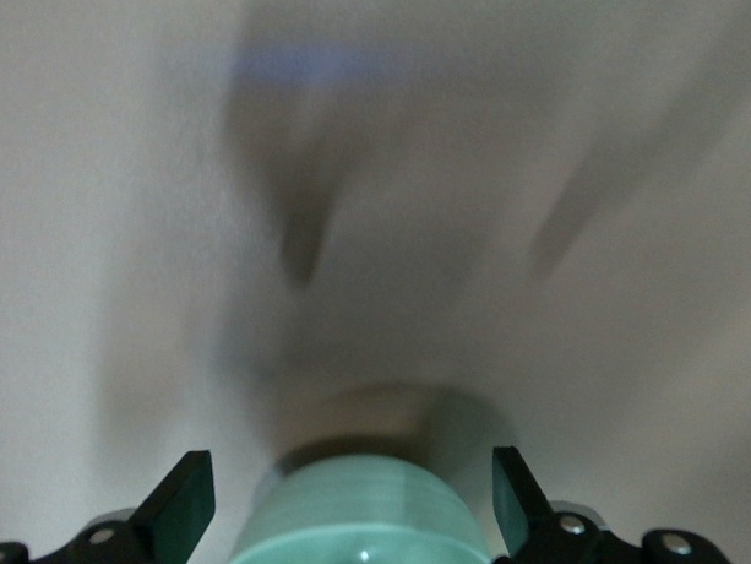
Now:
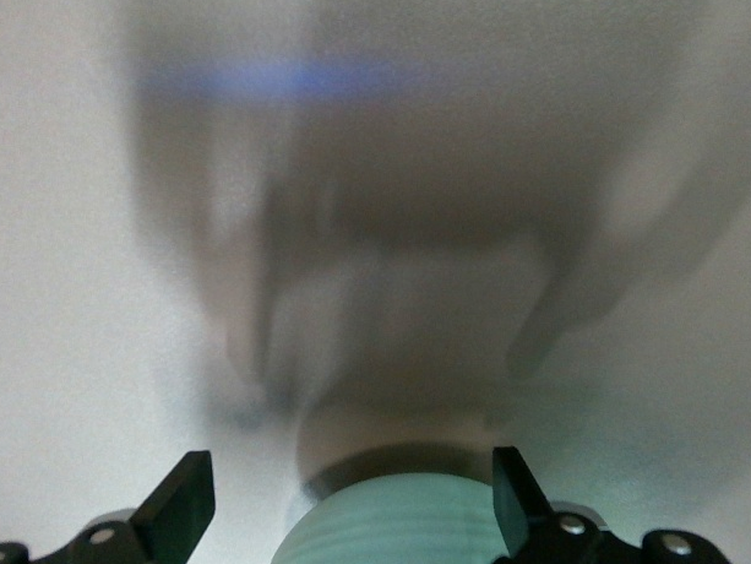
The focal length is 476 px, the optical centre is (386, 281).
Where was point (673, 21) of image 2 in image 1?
[568, 172]
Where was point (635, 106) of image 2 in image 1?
[544, 215]
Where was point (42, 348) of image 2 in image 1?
[91, 330]
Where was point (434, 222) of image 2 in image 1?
[409, 271]
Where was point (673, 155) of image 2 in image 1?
[566, 247]
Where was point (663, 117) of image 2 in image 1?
[561, 224]
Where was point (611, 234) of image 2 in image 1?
[525, 292]
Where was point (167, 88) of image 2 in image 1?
[246, 165]
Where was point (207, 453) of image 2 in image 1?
on the gripper
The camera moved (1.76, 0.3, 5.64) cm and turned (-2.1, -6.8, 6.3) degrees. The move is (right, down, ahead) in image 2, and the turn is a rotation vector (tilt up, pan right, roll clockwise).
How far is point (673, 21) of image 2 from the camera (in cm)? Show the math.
In image 1: (568, 172)
Lens distortion: small
Corrected for the turn = (568, 172) rotated by (2.1, 6.8, -6.3) degrees = (623, 123)
Shift in y = 123 - 21 = 102 px
Pixels from centre = 123 - 281 = -158 px
Depth = (focal length * move down - pixels from centre * move ahead) / shift = (476 * 0.3 - (-158) * 5.64) / 102 = (142.8 - (-891.12)) / 102 = 1033.92 / 102 = 10.1 cm
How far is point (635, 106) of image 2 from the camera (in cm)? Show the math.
In image 1: (544, 215)
Lens distortion: small
Corrected for the turn = (544, 215) rotated by (2.1, 6.8, -6.3) degrees = (601, 172)
Shift in y = 172 - 106 = 66 px
Pixels from centre = 172 - 281 = -109 px
Depth = (focal length * move down - pixels from centre * move ahead) / shift = (476 * 0.3 - (-109) * 5.64) / 66 = (142.8 - (-614.76)) / 66 = 757.56 / 66 = 11.5 cm
